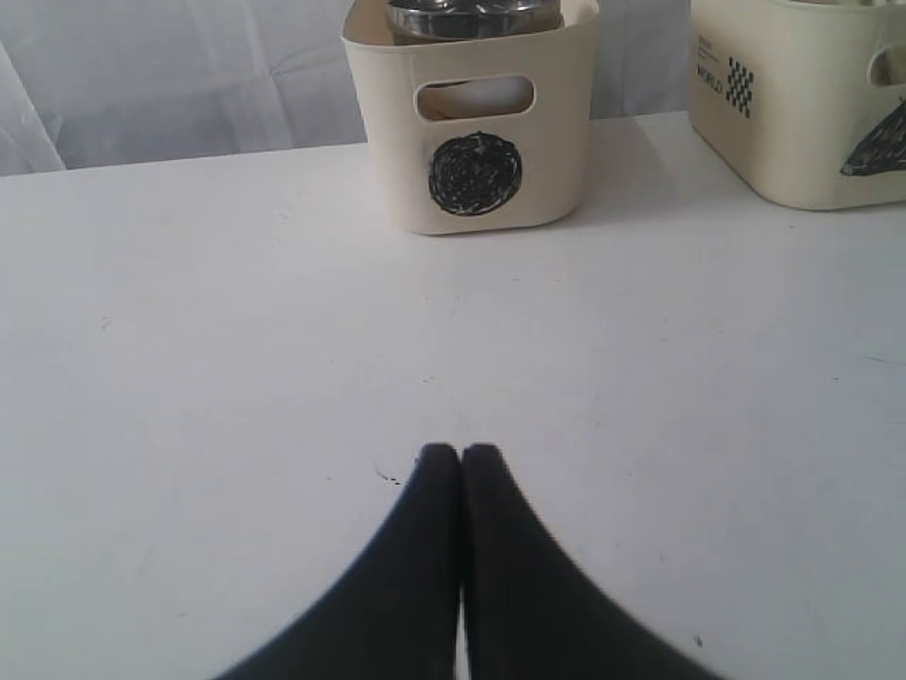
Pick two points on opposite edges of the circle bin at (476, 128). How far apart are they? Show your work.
Real size ≈ 15.8 cm
Opposite edges: (361, 117), (589, 117)
Size in the image = 589 − 361 = 228 px
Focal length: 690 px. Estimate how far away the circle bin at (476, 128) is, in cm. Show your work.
Distance = focal length × real size / size in the image = 690 × 15.8 / 228 = 47.8 cm
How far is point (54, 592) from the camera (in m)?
0.30
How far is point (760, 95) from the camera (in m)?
0.49
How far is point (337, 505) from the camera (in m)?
0.32
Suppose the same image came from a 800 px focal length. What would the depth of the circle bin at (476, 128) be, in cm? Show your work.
Distance = focal length × real size / size in the image = 800 × 15.8 / 228 = 55.4 cm
